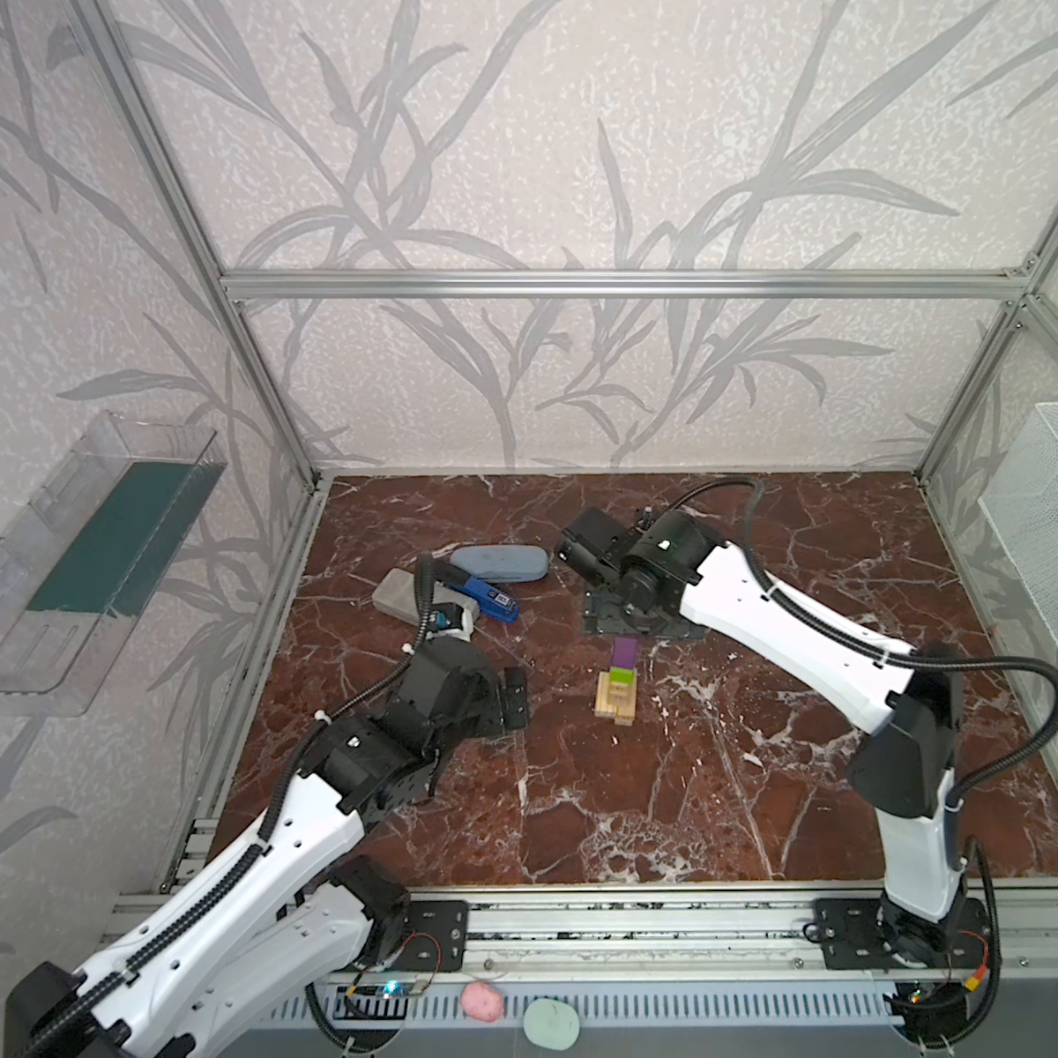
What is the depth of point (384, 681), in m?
0.585
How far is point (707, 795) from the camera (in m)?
0.859
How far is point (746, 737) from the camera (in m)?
0.915
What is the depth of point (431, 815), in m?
0.845
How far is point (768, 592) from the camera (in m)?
0.526
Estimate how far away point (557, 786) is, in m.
0.867
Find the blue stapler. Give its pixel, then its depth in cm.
(495, 602), 101.1 cm
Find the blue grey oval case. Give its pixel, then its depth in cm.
(493, 562), 106.8 cm
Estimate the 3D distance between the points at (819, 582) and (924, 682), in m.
0.568
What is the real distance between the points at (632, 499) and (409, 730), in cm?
71.6
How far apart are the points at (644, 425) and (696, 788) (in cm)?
64.2
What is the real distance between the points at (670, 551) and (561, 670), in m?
0.479
